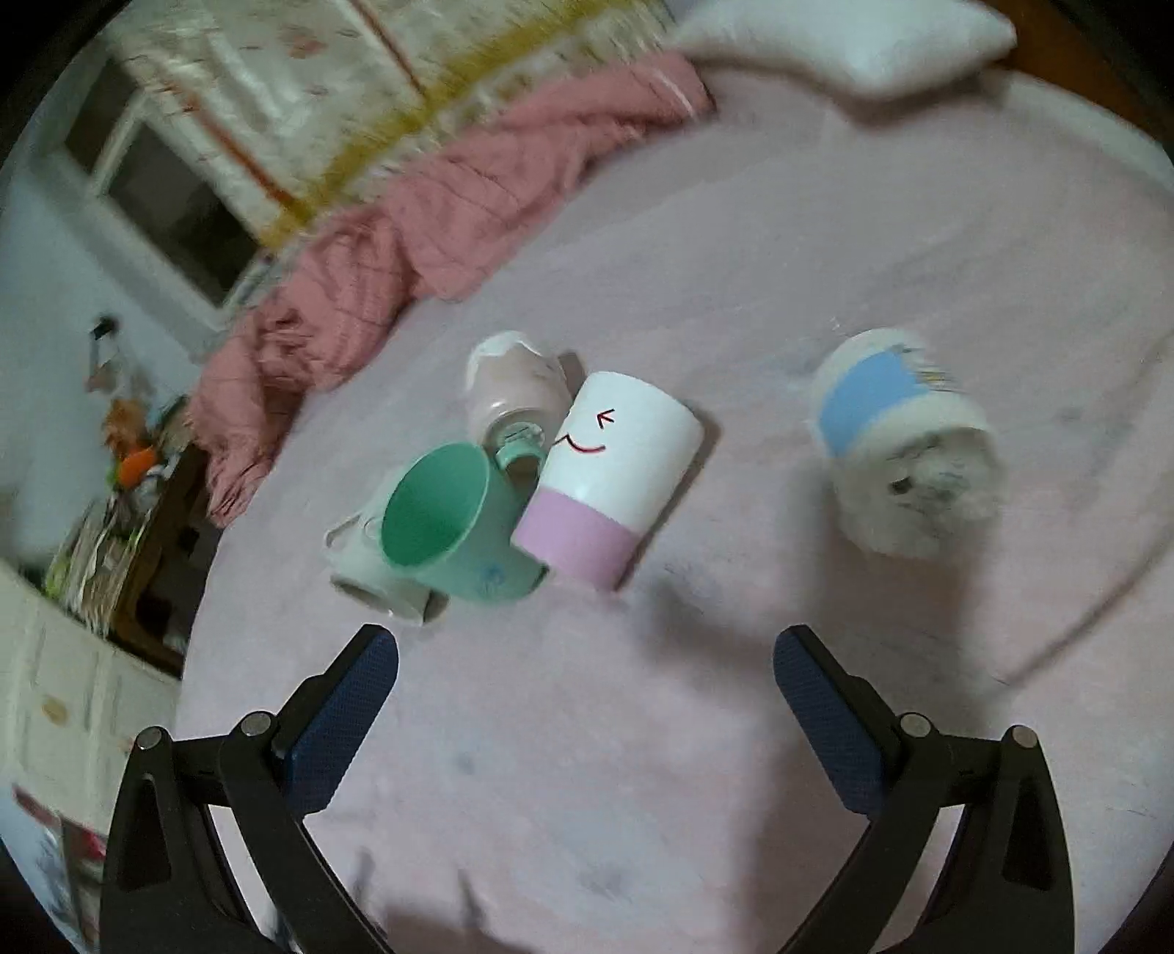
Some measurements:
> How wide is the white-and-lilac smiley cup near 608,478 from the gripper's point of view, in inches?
2.7 in
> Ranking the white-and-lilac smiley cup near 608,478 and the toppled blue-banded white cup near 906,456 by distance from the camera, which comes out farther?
the white-and-lilac smiley cup
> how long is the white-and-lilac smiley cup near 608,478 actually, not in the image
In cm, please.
10.4 cm
